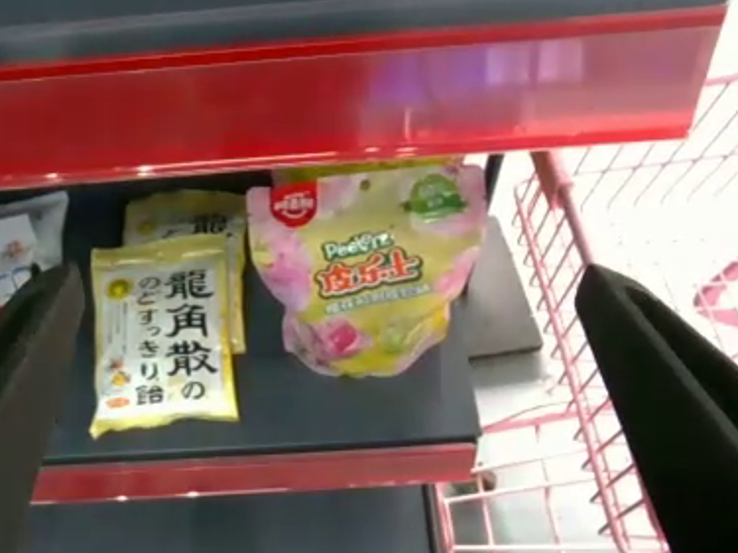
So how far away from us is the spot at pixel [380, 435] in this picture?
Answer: 56 cm
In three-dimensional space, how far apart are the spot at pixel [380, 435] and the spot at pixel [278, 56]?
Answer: 41 cm
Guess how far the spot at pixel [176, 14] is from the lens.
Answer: 19 cm
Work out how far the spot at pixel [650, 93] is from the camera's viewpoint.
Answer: 22 cm
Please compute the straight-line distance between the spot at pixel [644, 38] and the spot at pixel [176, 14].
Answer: 14 cm
